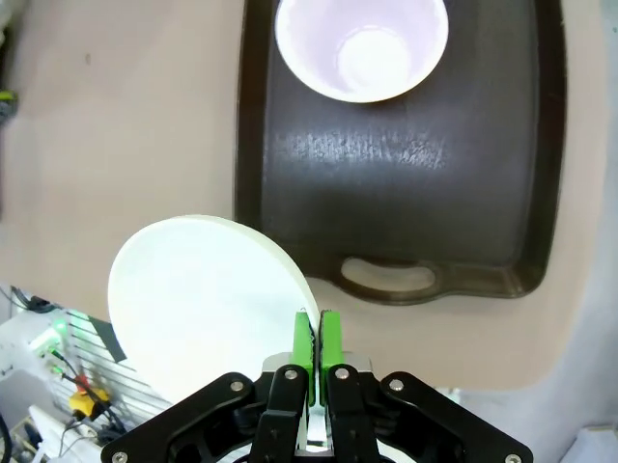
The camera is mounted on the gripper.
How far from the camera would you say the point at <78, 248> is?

It's roughly 406 mm from the lens.

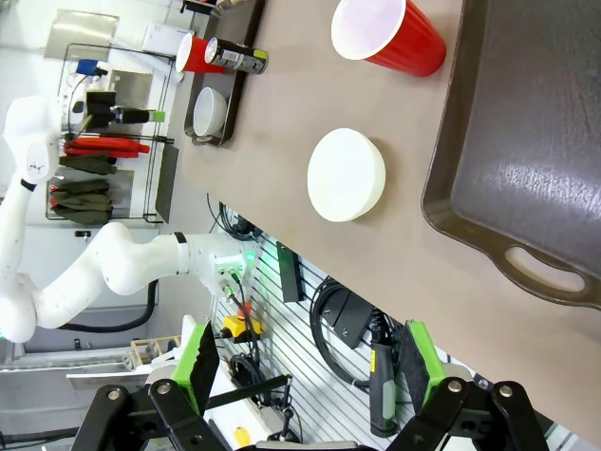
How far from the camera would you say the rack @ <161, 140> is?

It's roughly 3261 mm from the lens.

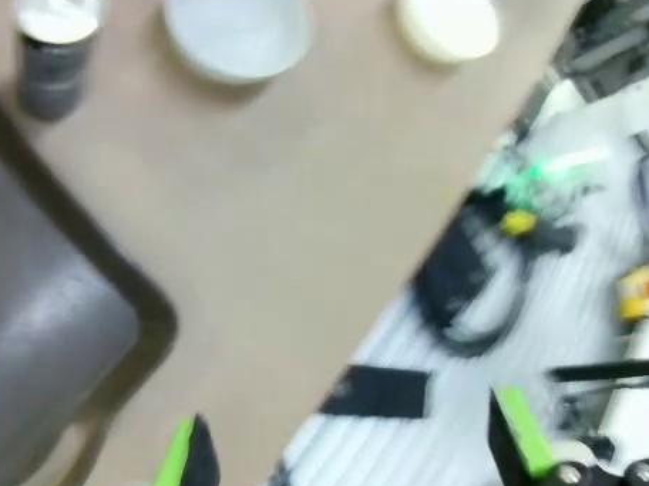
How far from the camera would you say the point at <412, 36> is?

It's roughly 479 mm from the lens.

